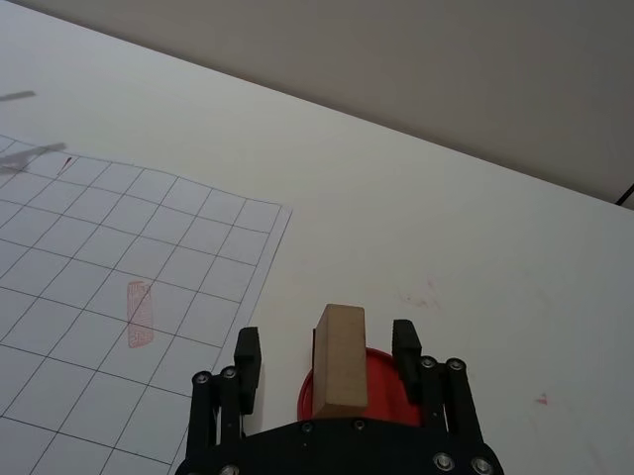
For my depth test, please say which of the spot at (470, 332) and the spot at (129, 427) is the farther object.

the spot at (470, 332)

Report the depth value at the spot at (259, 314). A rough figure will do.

approx. 0.23 meters

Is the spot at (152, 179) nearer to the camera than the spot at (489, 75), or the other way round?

the spot at (152, 179)

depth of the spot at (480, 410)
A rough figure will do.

approx. 0.22 meters

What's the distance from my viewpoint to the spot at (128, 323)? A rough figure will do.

approx. 0.21 meters

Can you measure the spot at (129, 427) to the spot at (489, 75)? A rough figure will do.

approx. 0.36 meters

